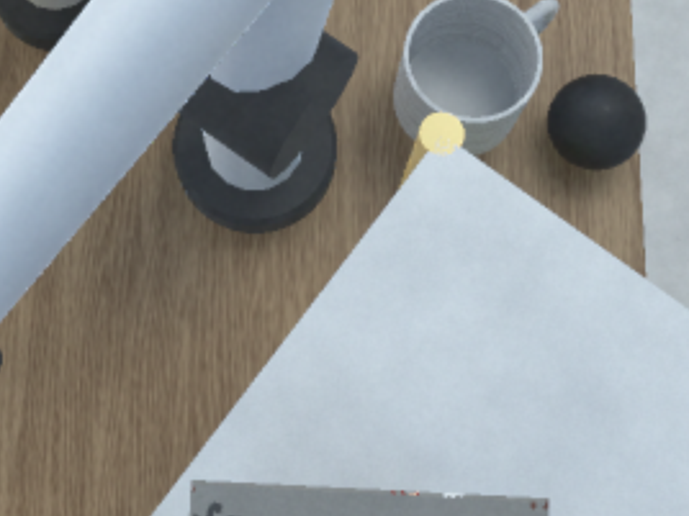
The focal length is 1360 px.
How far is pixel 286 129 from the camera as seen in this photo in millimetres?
727

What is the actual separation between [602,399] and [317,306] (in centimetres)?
9.7

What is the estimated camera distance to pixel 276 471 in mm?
446

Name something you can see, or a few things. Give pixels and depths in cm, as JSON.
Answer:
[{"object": "ball", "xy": [597, 121], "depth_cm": 91.2}]

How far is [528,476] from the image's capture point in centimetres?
44.9

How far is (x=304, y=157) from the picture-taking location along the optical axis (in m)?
0.931

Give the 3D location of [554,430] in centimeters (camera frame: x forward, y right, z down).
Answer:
(45.2, 6.7, 5.5)

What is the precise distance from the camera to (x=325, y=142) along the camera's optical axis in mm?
934

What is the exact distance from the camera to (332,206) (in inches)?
37.86

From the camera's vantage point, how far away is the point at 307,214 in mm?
953

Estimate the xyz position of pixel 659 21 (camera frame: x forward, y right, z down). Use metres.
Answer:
(1.989, 0.458, -0.345)

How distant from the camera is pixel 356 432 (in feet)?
1.473
